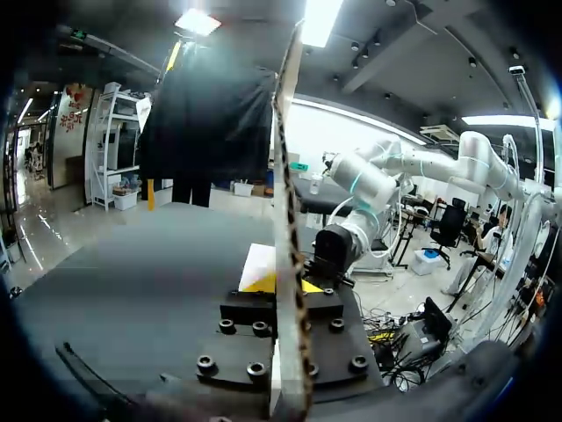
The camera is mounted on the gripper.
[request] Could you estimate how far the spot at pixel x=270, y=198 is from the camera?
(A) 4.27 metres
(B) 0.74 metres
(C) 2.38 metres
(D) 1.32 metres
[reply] A
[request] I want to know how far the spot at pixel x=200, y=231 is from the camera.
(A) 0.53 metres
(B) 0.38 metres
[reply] A
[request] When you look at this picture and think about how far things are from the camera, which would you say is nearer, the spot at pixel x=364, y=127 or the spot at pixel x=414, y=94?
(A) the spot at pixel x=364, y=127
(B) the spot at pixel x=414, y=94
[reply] B
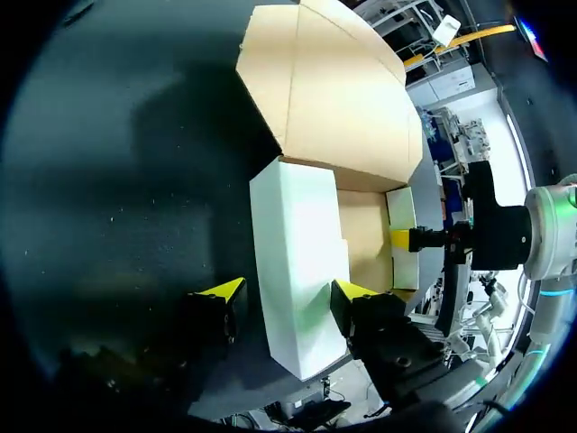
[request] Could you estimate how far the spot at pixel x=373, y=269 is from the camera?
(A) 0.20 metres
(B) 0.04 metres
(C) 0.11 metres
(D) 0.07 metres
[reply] A
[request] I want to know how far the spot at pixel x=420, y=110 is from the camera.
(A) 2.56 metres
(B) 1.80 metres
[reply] A
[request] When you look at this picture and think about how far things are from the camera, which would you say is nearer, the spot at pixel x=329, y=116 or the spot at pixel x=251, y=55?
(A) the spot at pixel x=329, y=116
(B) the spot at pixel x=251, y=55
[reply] B
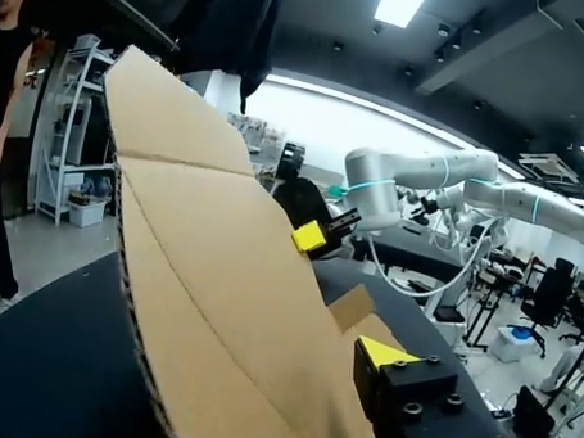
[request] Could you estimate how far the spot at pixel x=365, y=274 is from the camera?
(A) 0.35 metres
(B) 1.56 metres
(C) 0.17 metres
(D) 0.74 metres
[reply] D
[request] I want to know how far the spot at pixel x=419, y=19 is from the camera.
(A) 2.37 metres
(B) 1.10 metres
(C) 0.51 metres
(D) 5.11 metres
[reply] A
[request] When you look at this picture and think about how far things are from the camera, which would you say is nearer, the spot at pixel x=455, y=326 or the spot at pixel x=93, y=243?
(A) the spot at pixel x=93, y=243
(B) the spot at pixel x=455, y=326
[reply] B
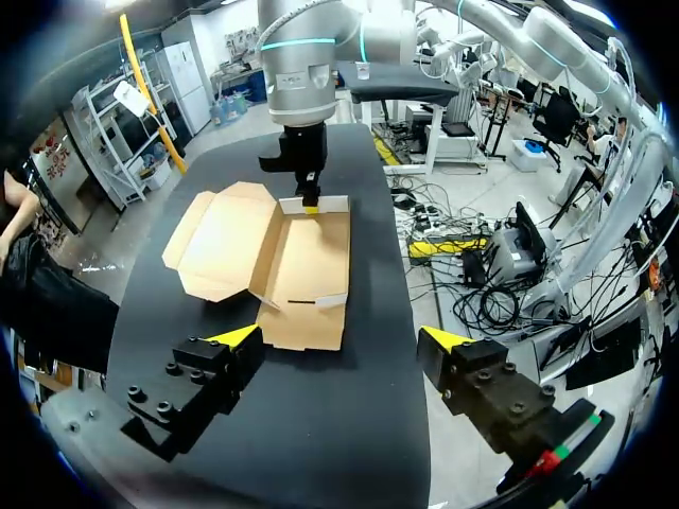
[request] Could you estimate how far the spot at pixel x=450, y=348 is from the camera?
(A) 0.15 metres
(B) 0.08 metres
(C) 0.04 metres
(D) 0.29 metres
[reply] B
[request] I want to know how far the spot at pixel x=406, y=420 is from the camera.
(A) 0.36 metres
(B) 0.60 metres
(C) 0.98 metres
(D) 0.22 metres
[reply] D
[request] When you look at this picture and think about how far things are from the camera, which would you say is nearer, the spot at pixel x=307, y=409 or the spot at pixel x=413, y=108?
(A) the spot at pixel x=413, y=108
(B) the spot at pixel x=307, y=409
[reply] B
